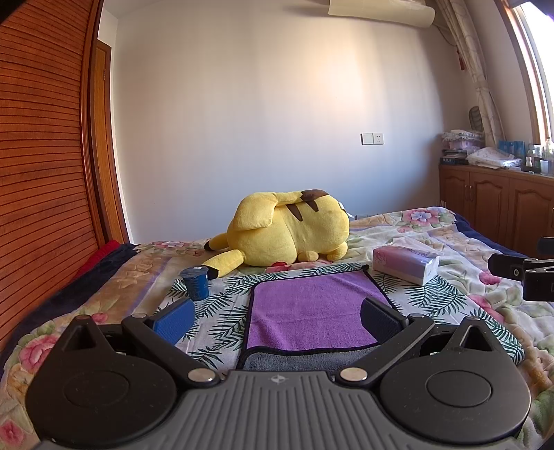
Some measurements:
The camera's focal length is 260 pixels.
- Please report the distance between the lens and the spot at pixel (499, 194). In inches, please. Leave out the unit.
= 44
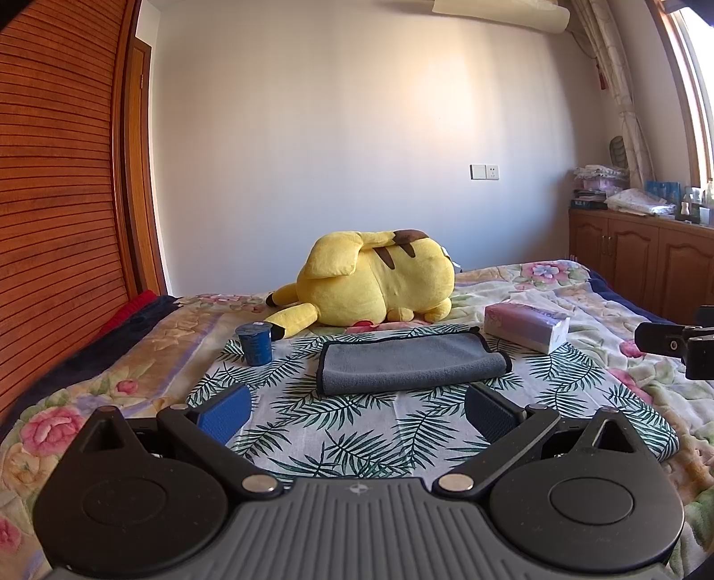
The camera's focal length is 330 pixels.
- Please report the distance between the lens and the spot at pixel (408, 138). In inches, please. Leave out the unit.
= 64
